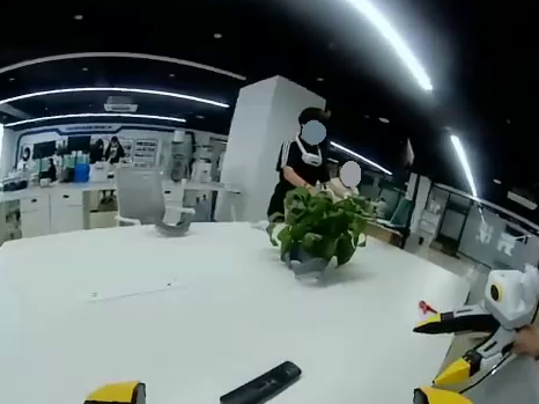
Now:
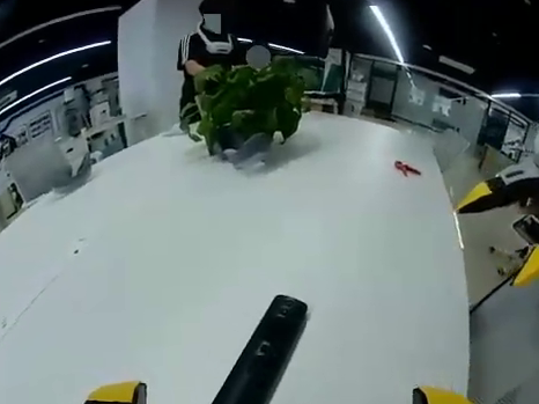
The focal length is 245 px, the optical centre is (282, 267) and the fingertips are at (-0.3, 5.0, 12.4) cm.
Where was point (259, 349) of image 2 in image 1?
[267, 381]
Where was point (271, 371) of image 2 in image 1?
[263, 394]
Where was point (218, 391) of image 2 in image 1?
[234, 389]
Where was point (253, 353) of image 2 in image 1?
[261, 381]
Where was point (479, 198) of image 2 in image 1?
[428, 323]
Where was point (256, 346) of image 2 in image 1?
[265, 379]
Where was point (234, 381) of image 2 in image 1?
[245, 389]
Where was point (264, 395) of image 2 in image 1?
[254, 403]
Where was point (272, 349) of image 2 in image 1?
[272, 383]
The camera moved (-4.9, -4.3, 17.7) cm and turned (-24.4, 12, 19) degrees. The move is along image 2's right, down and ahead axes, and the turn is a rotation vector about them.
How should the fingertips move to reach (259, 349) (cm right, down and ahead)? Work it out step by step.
In image 1: (267, 381)
Lens distortion: too large to triangulate
Estimated depth: about 20.9 cm
Right of the camera: about -2.0 cm
Down from the camera: about 7.2 cm
Offset = (right, down, depth) - fingertips = (-2.0, 7.2, 20.9) - (-0.3, 5.0, 12.4) = (-1.7, 2.2, 8.5) cm
Between the fingers? no
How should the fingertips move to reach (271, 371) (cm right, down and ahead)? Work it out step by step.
In image 1: (263, 394)
Lens distortion: too large to triangulate
Estimated depth: about 19.8 cm
Right of the camera: about -1.0 cm
Down from the camera: about 8.9 cm
Offset = (right, down, depth) - fingertips = (-1.0, 8.9, 19.8) - (-0.3, 5.0, 12.4) = (-0.7, 3.9, 7.4) cm
Between the fingers? no
